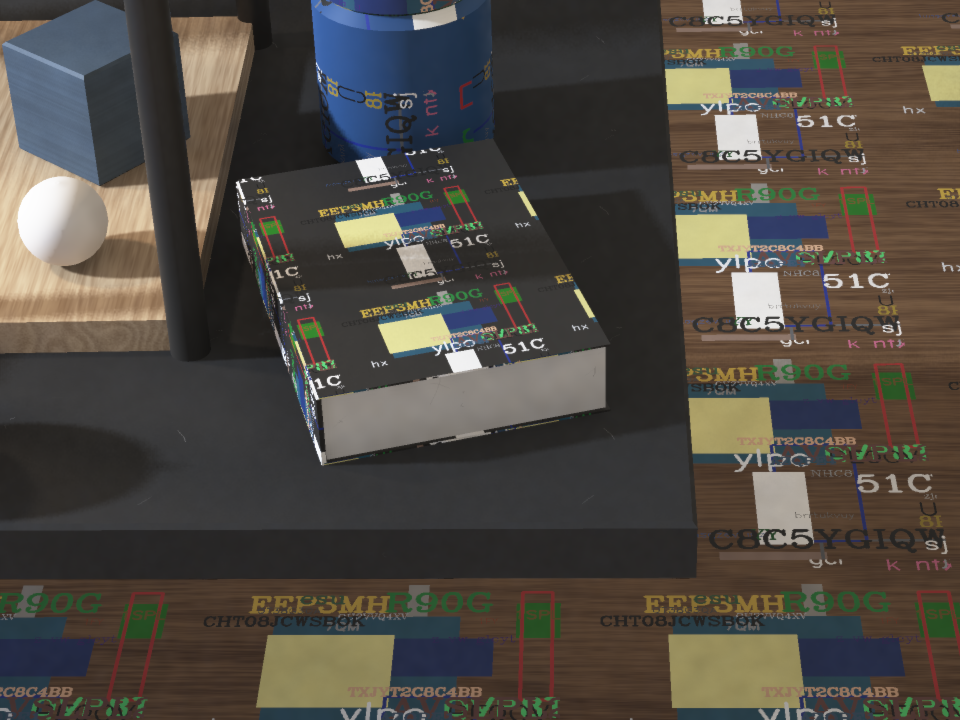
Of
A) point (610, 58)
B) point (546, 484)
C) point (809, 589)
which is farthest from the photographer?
point (809, 589)

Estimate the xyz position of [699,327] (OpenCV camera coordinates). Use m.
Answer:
(0.220, -0.033, 2.267)

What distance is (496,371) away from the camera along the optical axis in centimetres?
95.2

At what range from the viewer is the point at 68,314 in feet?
3.356

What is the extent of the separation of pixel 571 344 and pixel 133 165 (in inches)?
11.20

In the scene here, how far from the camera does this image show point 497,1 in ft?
4.292

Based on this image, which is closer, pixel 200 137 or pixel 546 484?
pixel 546 484

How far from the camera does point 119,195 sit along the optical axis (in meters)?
1.108

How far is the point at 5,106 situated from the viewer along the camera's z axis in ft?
3.894

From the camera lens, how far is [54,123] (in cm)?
111.5

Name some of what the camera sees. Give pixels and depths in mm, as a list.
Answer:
- book [419,301]: 989 mm

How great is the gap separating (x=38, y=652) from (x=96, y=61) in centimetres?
91.6

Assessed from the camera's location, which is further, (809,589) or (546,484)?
(809,589)

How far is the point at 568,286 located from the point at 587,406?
0.056 m

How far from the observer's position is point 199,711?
1837 mm

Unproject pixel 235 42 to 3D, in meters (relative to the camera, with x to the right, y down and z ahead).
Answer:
(-0.134, -0.174, 1.239)

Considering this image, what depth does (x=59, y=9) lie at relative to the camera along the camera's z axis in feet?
4.323

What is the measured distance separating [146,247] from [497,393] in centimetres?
20.9
